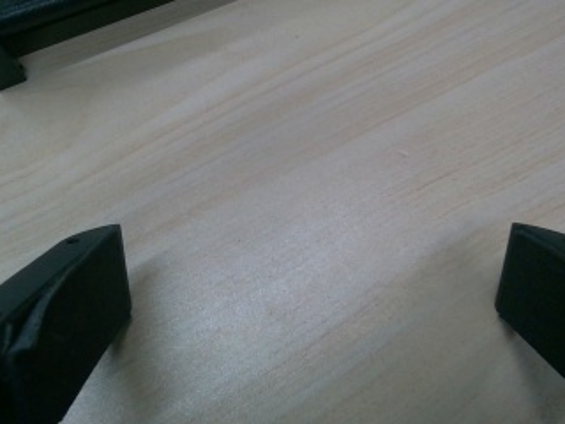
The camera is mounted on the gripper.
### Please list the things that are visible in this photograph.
A pale wood-grain surface, two black gripper fingers and part of a dark object in the upper left corner are visible.

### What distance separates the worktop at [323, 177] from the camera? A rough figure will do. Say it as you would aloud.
Fifteen centimetres.

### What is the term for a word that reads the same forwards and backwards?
Such a word is called a palindrome.

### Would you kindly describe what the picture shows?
The picture shows a close view of a light, wood-grained surface between two black gripper fingers, with the edge of a dark object at the upper left.

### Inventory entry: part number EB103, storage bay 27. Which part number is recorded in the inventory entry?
The recorded part number is EB103.

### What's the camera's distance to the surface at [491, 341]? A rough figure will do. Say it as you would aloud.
Twelve centimetres.

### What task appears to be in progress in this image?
No clear task; the gripper is open over a bare surface.

